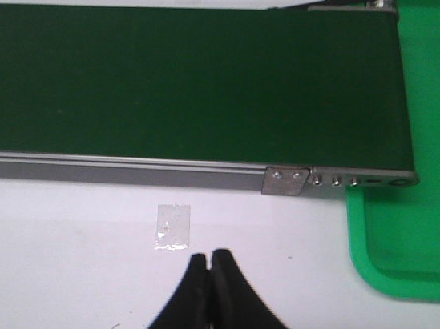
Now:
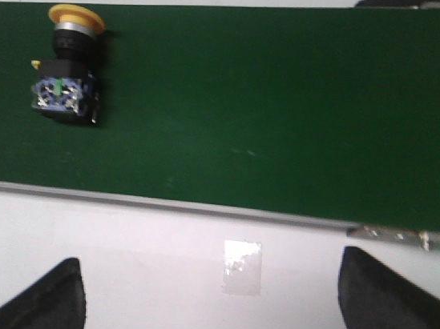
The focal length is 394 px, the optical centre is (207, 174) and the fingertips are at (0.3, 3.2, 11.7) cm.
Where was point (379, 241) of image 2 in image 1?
[288, 196]
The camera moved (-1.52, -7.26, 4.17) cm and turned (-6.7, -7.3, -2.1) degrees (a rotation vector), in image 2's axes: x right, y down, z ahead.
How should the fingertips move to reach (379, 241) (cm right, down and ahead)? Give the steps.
In image 1: (288, 196)
Lens distortion: small
Corrected for the turn = (288, 196) rotated by (6.7, 7.3, 2.1) degrees = (342, 154)
Shift in y = 154 - 241 = -87 px
Pixels from centre = 154 - 174 = -20 px
Depth = (focal length · move down - pixels from centre · move ahead) / shift = (394 · (-7.26) - (-20) · 4.17) / (-87) = (-2860.44 - (-83.4)) / (-87) = -2777.04 / (-87) = 31.9 cm
Right of the camera ≈ 13.8 cm
Down from the camera ≈ 5.4 cm
From the fingertips = (right, down, depth) - fingertips = (13.8, 5.4, 31.9) - (0.3, 3.2, 11.7) = (13.5, 2.2, 20.2) cm
Between the fingers? no
